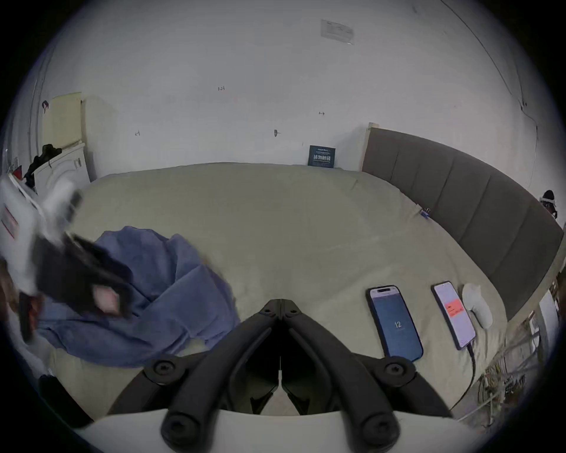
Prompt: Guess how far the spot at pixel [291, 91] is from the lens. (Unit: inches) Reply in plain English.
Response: From where the picture was taken, the spot at pixel [291, 91] is about 30 inches away.

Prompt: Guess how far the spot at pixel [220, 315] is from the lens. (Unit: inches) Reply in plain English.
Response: From where the picture was taken, the spot at pixel [220, 315] is about 7 inches away.

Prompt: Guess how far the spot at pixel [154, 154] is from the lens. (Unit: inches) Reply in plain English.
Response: From where the picture was taken, the spot at pixel [154, 154] is about 33 inches away.

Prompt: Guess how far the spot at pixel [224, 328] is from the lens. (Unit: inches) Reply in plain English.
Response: From where the picture was taken, the spot at pixel [224, 328] is about 7 inches away.

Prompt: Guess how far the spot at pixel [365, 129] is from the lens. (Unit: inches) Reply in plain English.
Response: From where the picture was taken, the spot at pixel [365, 129] is about 36 inches away.

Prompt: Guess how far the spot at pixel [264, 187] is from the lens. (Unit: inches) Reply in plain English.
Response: From where the picture was taken, the spot at pixel [264, 187] is about 23 inches away.

